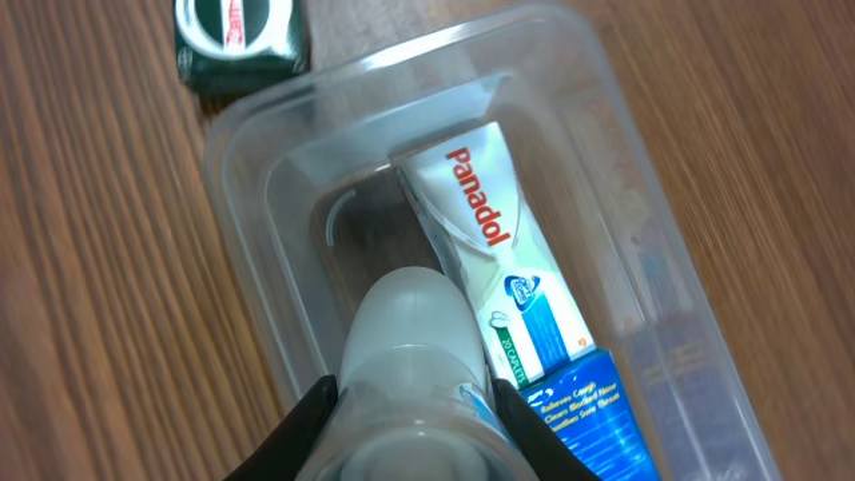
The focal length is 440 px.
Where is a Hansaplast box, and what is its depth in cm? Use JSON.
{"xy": [242, 40], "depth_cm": 20.7}
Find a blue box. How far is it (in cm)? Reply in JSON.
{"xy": [577, 400], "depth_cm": 19.7}
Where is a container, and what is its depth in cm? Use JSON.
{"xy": [307, 206], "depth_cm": 23.1}
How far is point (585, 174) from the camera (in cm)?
24.3
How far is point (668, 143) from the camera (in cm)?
24.8
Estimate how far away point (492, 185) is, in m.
0.200
